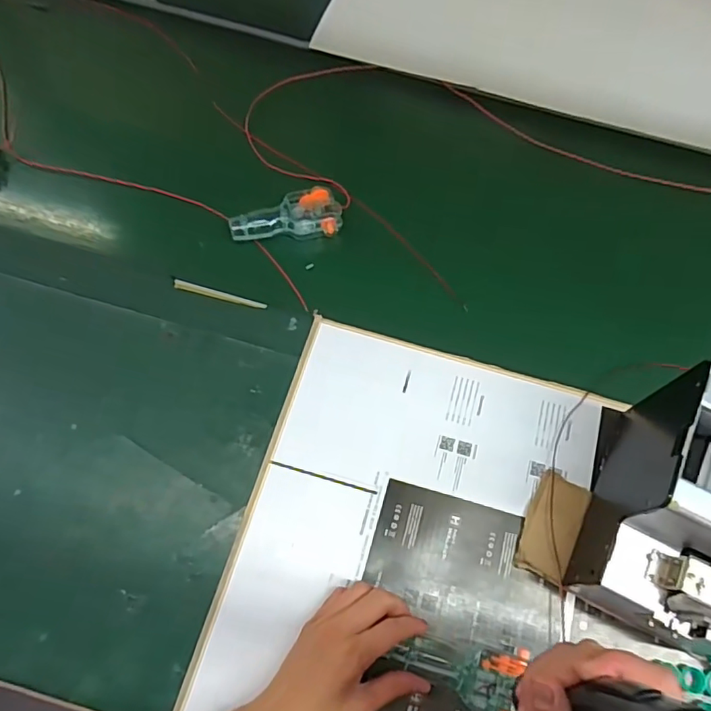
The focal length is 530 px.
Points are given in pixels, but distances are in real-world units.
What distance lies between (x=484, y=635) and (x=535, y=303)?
57.0 centimetres

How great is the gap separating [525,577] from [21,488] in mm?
470

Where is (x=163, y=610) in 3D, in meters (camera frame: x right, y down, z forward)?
(-0.165, 0.220, 0.449)

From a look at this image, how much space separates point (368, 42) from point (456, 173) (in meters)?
0.233

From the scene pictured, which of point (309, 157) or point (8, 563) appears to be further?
point (309, 157)

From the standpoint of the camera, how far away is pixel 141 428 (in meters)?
0.513

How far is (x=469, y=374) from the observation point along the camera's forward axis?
548 millimetres

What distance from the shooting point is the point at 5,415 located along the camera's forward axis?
518mm

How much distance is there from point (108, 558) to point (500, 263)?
71.5cm

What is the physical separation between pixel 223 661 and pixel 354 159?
0.760 meters

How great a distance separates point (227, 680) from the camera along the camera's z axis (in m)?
0.432

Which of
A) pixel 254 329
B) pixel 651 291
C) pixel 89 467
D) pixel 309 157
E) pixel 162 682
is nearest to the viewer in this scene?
pixel 162 682

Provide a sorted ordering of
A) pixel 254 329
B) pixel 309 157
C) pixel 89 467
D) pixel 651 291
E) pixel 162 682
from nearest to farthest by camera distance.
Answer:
pixel 162 682 < pixel 89 467 < pixel 254 329 < pixel 651 291 < pixel 309 157

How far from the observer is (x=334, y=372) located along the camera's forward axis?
543 millimetres

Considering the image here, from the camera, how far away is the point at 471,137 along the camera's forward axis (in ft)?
2.822

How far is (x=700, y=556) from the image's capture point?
0.399 m

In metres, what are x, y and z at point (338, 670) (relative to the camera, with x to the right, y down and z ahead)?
(-0.012, 0.232, 0.376)

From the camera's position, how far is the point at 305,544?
476 mm

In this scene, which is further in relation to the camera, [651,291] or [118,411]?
[651,291]

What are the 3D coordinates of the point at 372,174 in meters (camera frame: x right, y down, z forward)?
(0.029, -0.304, 0.919)

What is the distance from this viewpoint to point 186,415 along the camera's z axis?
522mm

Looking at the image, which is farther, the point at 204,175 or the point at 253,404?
the point at 204,175

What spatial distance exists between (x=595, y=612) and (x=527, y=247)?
577mm
